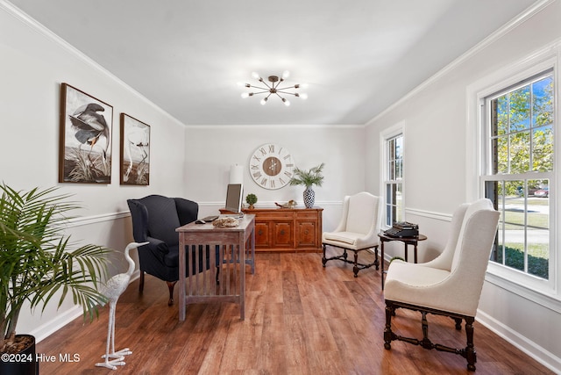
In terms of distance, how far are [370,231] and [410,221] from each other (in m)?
0.52

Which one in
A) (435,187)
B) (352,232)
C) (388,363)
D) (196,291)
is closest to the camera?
(388,363)

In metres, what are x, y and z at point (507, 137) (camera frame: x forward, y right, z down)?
(2.22, 1.86, -0.41)

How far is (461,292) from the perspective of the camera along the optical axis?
1736 mm

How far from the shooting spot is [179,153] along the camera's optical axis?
496 centimetres

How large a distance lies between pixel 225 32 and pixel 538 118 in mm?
2415

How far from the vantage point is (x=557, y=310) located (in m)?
1.70

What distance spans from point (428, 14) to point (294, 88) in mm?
1667

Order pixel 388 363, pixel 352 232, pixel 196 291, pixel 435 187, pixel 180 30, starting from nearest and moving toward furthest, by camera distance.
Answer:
pixel 388 363 → pixel 180 30 → pixel 196 291 → pixel 435 187 → pixel 352 232

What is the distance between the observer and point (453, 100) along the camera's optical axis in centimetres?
270

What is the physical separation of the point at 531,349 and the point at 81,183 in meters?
3.75

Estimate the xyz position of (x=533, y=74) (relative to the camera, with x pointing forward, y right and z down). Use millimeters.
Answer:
(1891, 1758, -786)

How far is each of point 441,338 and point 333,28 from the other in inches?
98.5

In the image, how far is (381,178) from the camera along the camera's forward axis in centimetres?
451

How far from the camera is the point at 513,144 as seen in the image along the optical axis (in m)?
2.17

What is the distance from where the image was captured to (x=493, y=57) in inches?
86.5

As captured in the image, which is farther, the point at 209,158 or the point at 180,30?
the point at 209,158

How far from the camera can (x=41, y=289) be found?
1.27 m

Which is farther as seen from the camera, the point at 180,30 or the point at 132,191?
the point at 132,191

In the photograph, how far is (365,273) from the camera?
3568 mm

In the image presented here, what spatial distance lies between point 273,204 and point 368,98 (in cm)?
251

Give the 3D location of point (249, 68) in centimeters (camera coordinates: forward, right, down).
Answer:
(282, -32, -123)

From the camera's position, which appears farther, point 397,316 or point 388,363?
point 397,316
